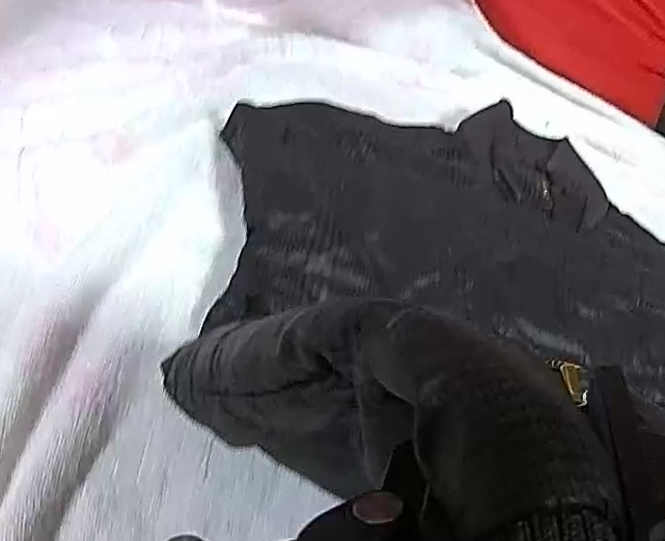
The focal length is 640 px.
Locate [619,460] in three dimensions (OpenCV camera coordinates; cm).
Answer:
(4.0, 2.8, 8.2)

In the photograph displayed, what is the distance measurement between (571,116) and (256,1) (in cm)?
39.8

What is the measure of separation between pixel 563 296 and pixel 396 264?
5.19 inches

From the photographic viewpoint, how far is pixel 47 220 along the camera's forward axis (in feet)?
1.065

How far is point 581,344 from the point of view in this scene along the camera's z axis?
1.295ft

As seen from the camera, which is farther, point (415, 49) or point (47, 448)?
point (415, 49)

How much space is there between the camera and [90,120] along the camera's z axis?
15.22 inches

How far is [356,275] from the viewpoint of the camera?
35.3 cm

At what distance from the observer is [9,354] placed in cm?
27.1

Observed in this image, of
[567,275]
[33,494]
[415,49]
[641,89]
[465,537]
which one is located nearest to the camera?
[465,537]

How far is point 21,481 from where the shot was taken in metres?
0.239

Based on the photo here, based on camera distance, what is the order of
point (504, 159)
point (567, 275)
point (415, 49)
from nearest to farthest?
point (567, 275)
point (504, 159)
point (415, 49)

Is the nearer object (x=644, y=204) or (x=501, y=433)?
(x=501, y=433)

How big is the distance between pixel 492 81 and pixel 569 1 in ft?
0.894

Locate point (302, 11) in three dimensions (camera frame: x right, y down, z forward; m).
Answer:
(-0.040, -0.245, 0.580)

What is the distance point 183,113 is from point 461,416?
0.381m

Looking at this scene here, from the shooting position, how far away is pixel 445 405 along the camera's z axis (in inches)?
3.62

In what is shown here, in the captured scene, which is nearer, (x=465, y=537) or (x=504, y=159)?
(x=465, y=537)

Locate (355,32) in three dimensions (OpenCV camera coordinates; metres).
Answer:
(0.014, -0.233, 0.599)

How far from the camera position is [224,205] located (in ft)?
1.263

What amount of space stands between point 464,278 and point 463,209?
2.28 inches

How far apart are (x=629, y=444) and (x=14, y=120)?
1.274 feet

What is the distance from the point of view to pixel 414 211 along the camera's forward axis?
40.5cm
